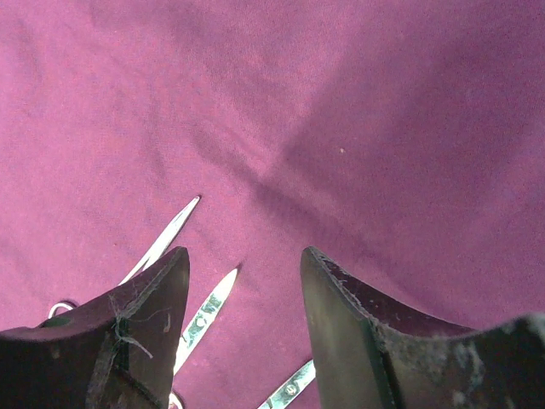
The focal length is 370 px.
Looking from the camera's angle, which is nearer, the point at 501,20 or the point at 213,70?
the point at 501,20

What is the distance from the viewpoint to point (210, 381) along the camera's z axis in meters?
0.235

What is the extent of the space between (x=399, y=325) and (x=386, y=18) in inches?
5.95

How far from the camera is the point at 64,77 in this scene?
0.221 meters

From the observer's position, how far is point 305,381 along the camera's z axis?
0.218 meters

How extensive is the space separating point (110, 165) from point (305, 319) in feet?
0.496

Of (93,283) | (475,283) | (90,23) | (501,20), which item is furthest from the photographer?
(93,283)

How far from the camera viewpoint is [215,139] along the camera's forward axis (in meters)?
0.205

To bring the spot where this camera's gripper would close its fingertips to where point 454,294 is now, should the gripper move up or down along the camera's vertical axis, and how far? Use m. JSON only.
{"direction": "down", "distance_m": 0.025}

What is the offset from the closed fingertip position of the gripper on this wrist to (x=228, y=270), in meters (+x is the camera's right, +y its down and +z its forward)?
(-0.015, 0.019, 0.069)

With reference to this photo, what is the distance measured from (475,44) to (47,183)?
25.9 centimetres

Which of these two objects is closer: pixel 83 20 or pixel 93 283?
pixel 83 20

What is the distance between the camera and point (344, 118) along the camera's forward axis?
7.34 inches

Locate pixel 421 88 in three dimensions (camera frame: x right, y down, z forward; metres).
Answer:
(0.068, -0.054, 0.176)

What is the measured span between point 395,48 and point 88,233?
21.2 centimetres

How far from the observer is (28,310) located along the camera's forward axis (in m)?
0.266

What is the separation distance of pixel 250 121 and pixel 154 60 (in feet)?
0.220

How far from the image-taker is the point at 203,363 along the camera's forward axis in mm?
234

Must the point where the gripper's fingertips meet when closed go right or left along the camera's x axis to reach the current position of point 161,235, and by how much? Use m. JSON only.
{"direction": "left", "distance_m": 0.058}

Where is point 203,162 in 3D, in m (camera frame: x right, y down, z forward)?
(-0.040, -0.024, 0.209)

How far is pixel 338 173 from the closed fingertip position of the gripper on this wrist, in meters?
0.072

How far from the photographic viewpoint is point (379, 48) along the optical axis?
0.580ft

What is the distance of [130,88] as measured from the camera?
0.212 metres

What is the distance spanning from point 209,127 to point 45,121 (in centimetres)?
11.7

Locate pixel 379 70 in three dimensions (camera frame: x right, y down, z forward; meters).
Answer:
(0.050, -0.064, 0.179)

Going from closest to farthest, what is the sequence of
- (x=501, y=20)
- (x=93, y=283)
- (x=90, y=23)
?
(x=501, y=20)
(x=90, y=23)
(x=93, y=283)

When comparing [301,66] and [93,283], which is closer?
[301,66]
